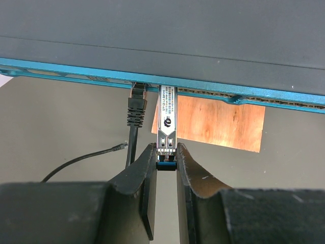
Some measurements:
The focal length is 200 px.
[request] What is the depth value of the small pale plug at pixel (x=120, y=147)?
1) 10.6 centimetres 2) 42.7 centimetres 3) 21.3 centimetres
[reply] 2
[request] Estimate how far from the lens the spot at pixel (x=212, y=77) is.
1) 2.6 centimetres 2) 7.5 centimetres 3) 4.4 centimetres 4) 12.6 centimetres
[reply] 4
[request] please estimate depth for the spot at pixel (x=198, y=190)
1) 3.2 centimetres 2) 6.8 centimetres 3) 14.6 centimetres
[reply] 2
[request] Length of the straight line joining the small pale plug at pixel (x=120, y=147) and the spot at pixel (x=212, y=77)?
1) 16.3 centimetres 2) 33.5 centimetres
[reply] 2
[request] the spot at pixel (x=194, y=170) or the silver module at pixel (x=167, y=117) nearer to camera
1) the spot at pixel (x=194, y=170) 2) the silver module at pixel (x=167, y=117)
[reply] 1
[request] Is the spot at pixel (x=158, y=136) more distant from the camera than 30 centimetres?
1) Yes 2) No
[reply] 2
